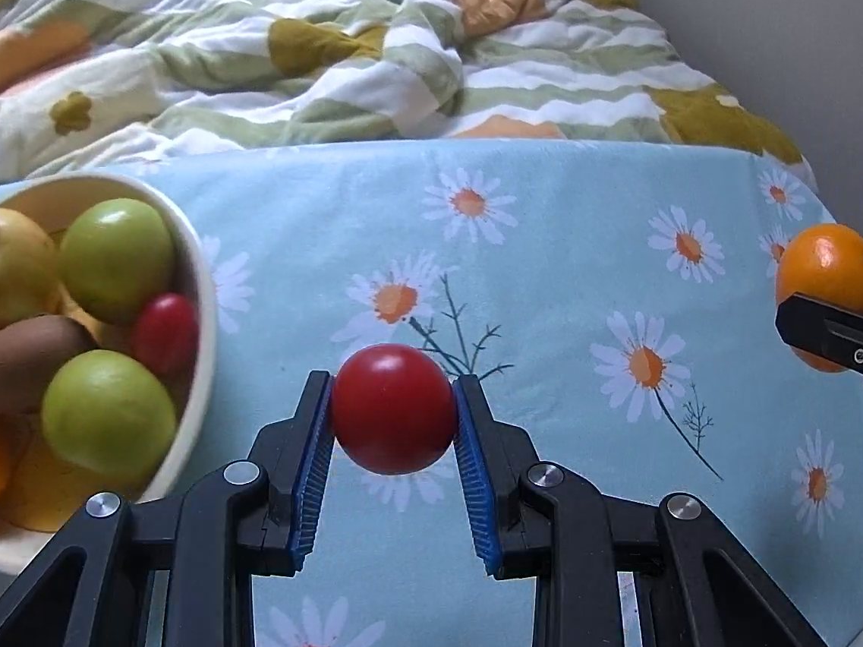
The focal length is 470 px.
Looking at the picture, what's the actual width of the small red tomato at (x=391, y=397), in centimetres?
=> approx. 3.0 cm
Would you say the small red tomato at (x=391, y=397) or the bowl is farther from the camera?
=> the bowl
